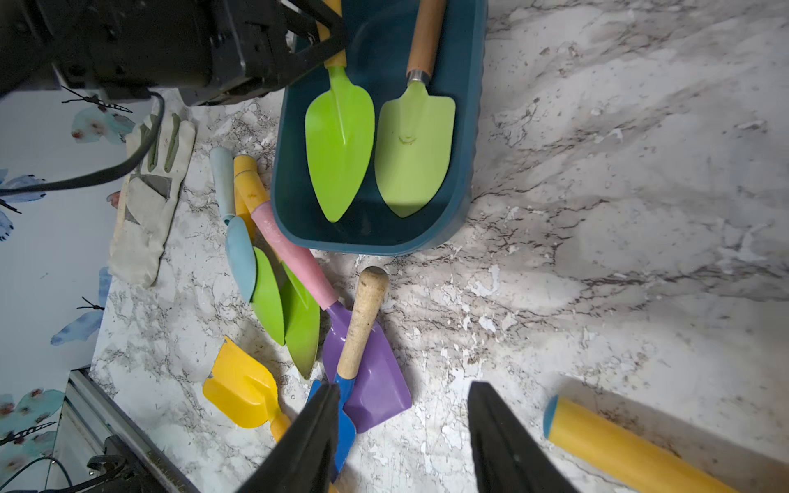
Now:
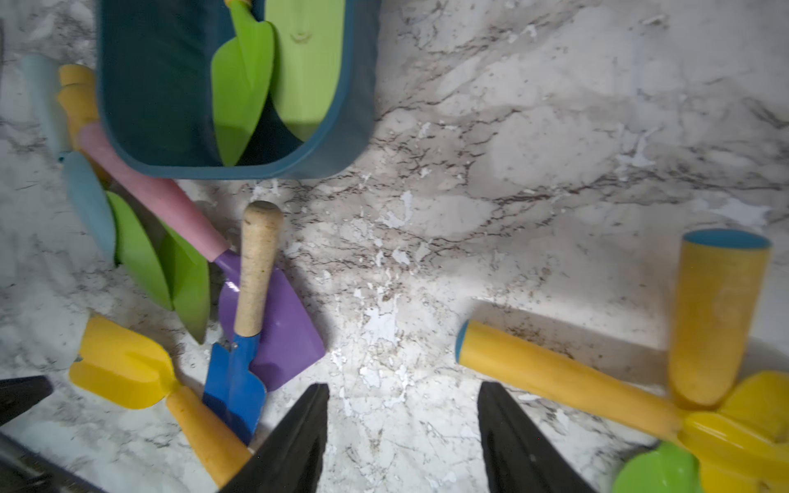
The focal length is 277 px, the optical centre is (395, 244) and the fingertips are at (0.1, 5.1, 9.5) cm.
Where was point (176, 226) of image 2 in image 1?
[302, 279]
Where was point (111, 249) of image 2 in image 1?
[250, 291]
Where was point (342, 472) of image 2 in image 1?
out of view
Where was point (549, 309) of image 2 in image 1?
[647, 397]
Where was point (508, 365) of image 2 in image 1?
[603, 451]
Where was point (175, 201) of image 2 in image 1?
[307, 261]
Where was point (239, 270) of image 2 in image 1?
[349, 321]
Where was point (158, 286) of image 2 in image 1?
[276, 324]
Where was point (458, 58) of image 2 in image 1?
[546, 154]
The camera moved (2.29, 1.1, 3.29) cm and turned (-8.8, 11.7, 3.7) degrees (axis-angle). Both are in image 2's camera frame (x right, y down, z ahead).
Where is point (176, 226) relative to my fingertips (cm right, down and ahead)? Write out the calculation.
Match in image 1: (302, 279)
Lens distortion: small
With the camera's turn undone = (302, 279) rotated by (8.8, -11.7, -3.7) degrees = (236, 246)
Disparity in x = 236 - 176 = 60 px
Pixels from centre = 236 - 395 = -159 px
Depth = (focal length · move right - pixels from centre · move ahead) / disparity = (277 · 2.29 - (-159) · 3.29) / 60 = (634.33 - (-523.11)) / 60 = 1157.44 / 60 = 19.3 cm
Right of the camera ≈ -15.4 cm
Down from the camera ≈ -1.2 cm
From the fingertips = (right, down, depth) - fingertips = (-15.4, -1.2, 19.3) - (0.1, 5.1, 9.5) = (-15.5, -6.3, 9.8) cm
Is that point where the fingertips would close? no
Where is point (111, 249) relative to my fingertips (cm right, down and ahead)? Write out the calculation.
Match in image 1: (250, 291)
Lens distortion: small
With the camera's turn undone = (250, 291) rotated by (8.8, -11.7, -3.7) degrees = (174, 264)
Disparity in x = 174 - 111 = 63 px
Pixels from centre = 174 - 395 = -221 px
Depth = (focal length · move right - pixels from centre · move ahead) / disparity = (277 · 2.29 - (-221) · 3.29) / 63 = (634.33 - (-727.09)) / 63 = 1361.42 / 63 = 21.6 cm
Right of the camera ≈ -22.3 cm
Down from the camera ≈ 0.4 cm
From the fingertips = (right, down, depth) - fingertips = (-22.3, 0.4, 21.6) - (0.1, 5.1, 9.5) = (-22.4, -4.7, 12.1) cm
Is that point where the fingertips would close? no
